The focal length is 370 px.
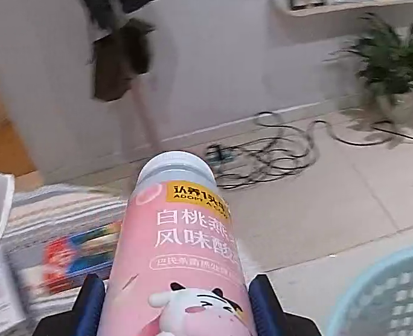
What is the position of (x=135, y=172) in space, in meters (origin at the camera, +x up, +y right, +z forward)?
(-0.021, -0.362, 1.885)

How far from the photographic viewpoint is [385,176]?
1.451 metres

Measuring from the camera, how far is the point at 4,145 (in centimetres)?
274.0

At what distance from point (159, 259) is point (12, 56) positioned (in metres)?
1.841

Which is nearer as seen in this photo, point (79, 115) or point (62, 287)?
point (62, 287)

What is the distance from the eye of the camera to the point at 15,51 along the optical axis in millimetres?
1579

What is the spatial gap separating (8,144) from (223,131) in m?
1.870

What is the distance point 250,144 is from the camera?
1.835 metres

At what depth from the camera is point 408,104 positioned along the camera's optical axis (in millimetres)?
1647

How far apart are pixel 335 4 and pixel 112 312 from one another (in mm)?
1820

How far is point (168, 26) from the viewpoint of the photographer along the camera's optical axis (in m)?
1.628

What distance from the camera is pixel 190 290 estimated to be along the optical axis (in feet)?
0.328

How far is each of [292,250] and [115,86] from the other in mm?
908

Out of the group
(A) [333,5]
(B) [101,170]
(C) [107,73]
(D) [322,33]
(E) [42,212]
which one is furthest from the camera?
(B) [101,170]

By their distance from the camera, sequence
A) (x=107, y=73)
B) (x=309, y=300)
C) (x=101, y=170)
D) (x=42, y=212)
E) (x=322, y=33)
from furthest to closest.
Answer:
(x=101, y=170), (x=322, y=33), (x=107, y=73), (x=309, y=300), (x=42, y=212)

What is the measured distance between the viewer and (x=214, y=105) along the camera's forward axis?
1.872 metres

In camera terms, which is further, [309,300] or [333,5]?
[333,5]

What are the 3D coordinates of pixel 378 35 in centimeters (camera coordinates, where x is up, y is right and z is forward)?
(63.3, 81.5, 155.0)

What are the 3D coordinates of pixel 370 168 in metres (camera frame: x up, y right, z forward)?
(0.011, 0.718, 1.515)

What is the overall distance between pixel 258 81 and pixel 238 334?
1.818m

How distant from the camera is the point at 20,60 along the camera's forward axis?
5.280ft

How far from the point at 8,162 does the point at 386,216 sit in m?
2.435

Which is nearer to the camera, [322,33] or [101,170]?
[322,33]
